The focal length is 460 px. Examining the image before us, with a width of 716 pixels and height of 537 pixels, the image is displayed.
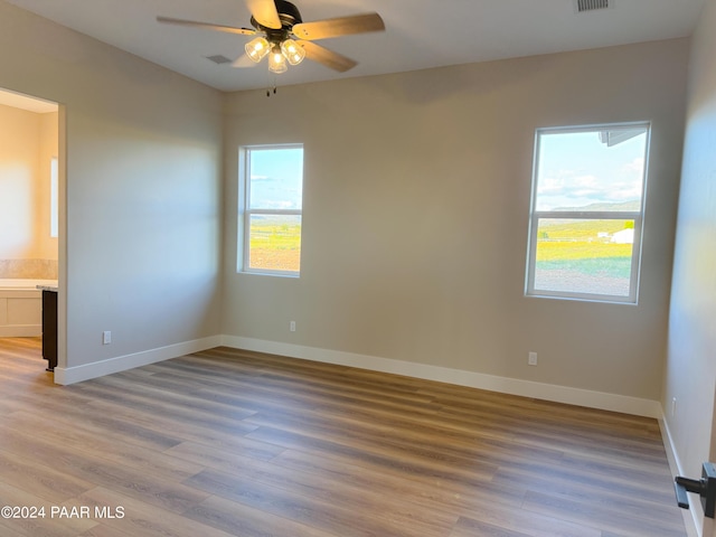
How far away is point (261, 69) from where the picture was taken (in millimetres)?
4605

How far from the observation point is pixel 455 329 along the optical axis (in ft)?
14.5

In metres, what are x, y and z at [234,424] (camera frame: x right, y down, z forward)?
(-0.89, 1.13, 3.31)

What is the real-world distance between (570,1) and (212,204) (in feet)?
13.4

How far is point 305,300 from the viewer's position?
203 inches

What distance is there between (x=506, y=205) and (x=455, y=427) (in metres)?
2.02

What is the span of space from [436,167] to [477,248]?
88 cm

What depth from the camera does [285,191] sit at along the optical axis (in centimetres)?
534

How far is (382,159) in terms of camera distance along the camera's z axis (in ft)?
15.4

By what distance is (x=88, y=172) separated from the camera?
4051 mm

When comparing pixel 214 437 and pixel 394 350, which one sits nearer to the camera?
pixel 214 437

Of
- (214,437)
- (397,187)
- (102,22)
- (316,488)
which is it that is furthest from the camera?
(397,187)

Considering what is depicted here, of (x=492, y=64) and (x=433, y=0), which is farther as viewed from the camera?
(x=492, y=64)

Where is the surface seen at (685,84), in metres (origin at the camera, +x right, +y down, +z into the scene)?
(2.53, -1.42, 3.55)

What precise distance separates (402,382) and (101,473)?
2.68 m

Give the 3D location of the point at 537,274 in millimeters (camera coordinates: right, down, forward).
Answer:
(1641, 56, 4188)

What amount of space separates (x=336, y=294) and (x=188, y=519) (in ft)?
9.88

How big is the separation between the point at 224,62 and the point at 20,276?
4.46m

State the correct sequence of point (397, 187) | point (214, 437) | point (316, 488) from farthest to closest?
point (397, 187) > point (214, 437) > point (316, 488)

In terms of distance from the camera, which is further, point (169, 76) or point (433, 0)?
point (169, 76)

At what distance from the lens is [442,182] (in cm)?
441

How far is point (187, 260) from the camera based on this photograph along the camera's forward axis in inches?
203

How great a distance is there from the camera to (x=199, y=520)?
2170 millimetres
